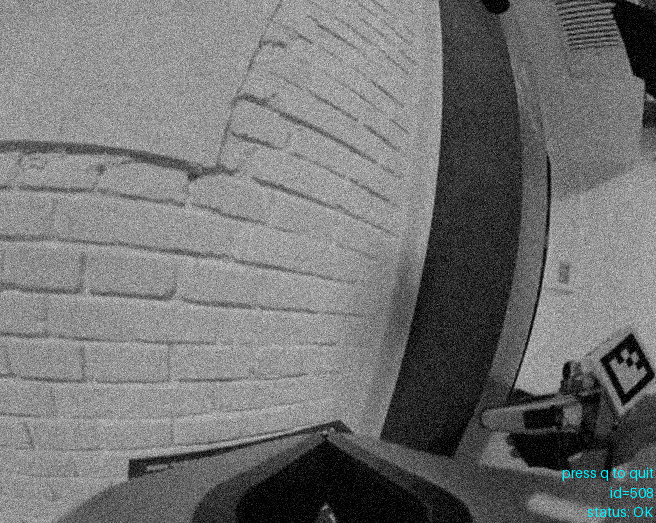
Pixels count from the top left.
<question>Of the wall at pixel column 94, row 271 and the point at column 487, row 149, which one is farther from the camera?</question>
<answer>the point at column 487, row 149</answer>
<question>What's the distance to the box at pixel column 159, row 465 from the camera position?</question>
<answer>approx. 0.22 meters</answer>
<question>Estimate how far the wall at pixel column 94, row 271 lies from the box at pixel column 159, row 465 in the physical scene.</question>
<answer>approx. 0.31 meters</answer>
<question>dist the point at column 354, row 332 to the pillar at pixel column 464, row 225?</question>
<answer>approx. 0.32 meters</answer>
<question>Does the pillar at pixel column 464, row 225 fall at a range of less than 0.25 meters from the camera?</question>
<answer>no</answer>
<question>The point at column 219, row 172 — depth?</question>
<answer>approx. 0.30 meters</answer>
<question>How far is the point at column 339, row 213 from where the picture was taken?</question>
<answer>approx. 0.42 meters</answer>
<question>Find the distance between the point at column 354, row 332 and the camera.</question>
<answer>approx. 0.46 meters</answer>
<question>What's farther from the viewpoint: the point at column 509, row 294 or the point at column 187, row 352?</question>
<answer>the point at column 509, row 294</answer>
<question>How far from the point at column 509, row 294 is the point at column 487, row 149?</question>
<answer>approx. 0.31 meters</answer>
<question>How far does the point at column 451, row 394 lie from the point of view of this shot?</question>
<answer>approx. 0.39 meters</answer>
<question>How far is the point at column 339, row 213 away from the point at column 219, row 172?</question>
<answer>approx. 0.21 meters</answer>
